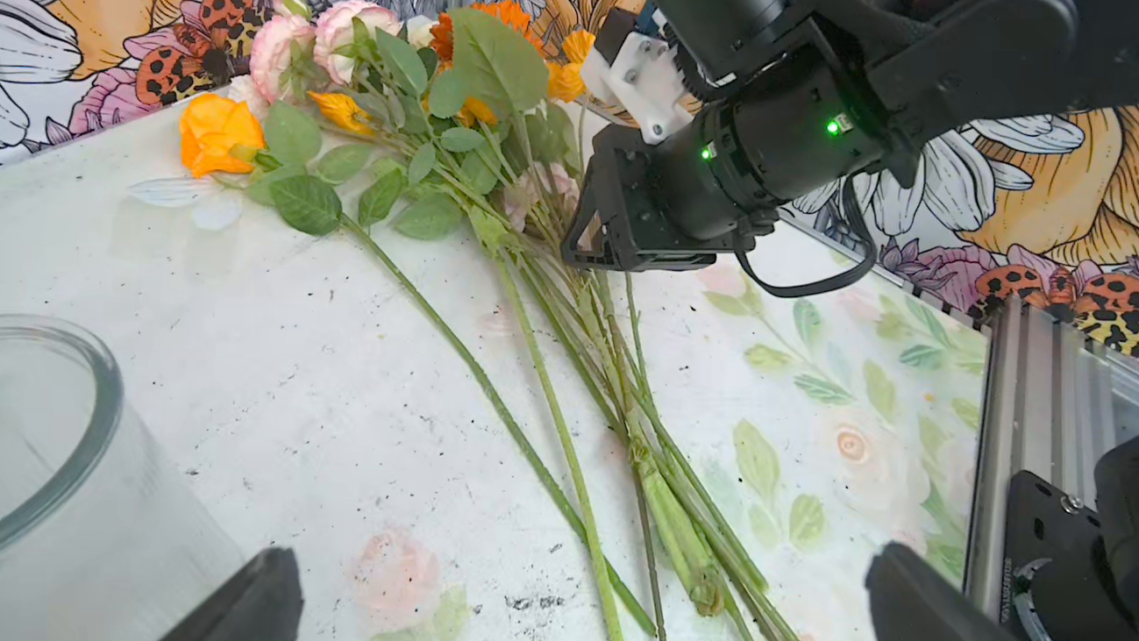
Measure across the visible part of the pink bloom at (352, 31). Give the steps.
True size ~ 6.8 cm
Opposite edges: (319, 63), (379, 6)
Size in pixels = sqrt((379 - 319)**2 + (63 - 6)**2) = 83 px
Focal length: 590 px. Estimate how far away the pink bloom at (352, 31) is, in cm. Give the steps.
Distance = focal length * true size / size in pixels = 590 * 6.8 / 83 = 48.3 cm
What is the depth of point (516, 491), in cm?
35.7
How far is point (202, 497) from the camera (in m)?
0.320
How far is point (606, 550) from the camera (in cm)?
34.4
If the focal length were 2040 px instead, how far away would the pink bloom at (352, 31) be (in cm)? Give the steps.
Distance = focal length * true size / size in pixels = 2040 * 6.8 / 83 = 167.1 cm
